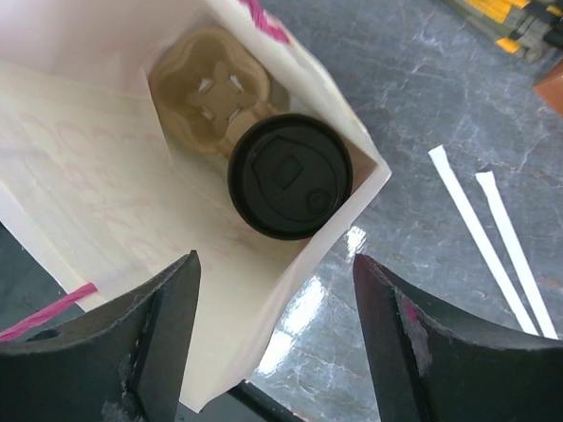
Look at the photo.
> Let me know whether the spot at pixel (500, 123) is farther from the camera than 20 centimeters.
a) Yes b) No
a
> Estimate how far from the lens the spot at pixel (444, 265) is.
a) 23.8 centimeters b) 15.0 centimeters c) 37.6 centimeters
c
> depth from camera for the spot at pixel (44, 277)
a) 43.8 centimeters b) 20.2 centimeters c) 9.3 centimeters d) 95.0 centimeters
a
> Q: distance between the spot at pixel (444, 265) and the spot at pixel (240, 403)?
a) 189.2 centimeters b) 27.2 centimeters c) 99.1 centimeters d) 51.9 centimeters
b
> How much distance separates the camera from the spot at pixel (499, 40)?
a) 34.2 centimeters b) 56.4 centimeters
a
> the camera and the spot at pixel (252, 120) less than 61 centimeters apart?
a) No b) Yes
b
